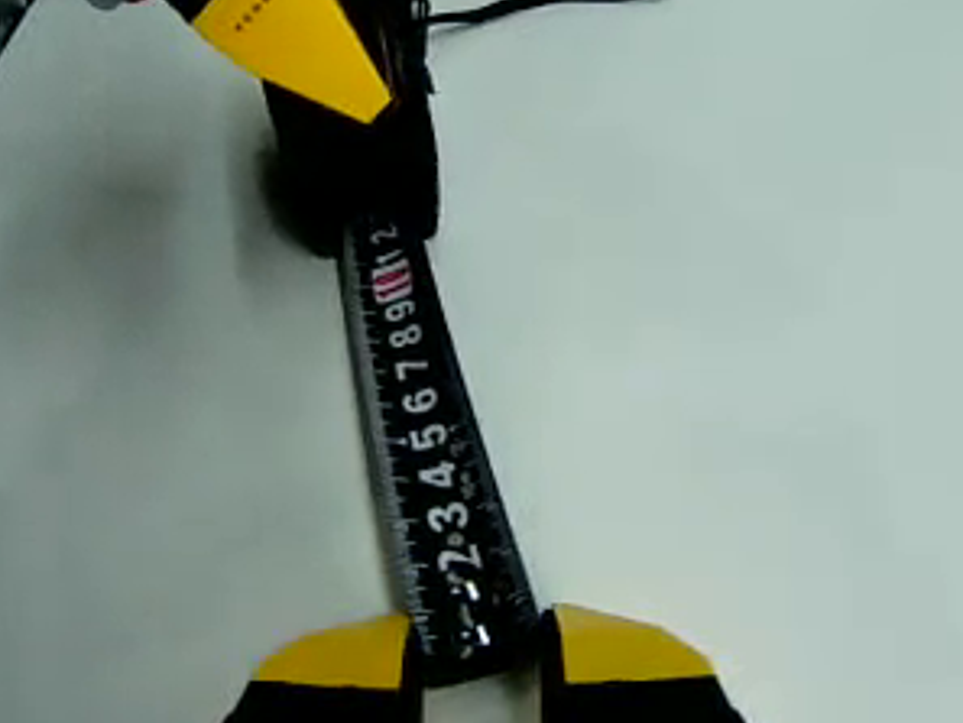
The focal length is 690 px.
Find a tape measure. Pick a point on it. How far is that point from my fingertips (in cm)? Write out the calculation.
Where the fingertips would meet: at (512, 601), depth ≈ 12.5 cm
Tape measure: at (462, 575), depth ≈ 11.4 cm
Forward = object depth − fingertip depth = 11.4 − 12.5 = -1.1 cm
Right of the fingertips ≈ -0.9 cm
Down from the fingertips ≈ -1.1 cm
Total distance = √(forward² + right² + down²) = √((-1.1)² + (-0.9)² + (-1.1)²) = 1.8 cm
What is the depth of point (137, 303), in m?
0.191
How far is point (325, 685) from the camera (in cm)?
8.0
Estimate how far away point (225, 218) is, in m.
0.216
